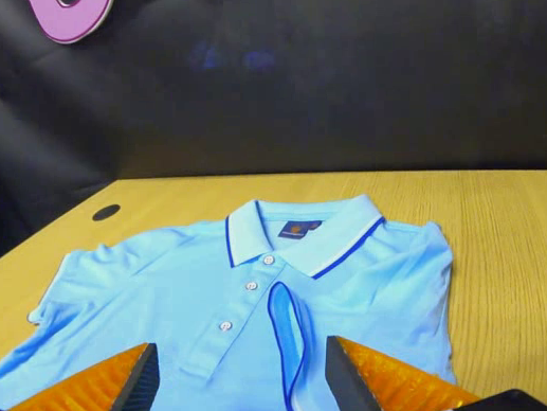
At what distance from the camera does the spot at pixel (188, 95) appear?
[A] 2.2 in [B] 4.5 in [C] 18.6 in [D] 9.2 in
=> C
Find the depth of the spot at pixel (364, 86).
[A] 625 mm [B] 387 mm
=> B
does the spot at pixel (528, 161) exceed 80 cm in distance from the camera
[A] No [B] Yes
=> A
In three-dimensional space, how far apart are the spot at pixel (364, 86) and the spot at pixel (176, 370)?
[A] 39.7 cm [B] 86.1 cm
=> A
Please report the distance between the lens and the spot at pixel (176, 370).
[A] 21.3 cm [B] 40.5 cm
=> A
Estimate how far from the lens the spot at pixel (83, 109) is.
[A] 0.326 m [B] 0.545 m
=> B
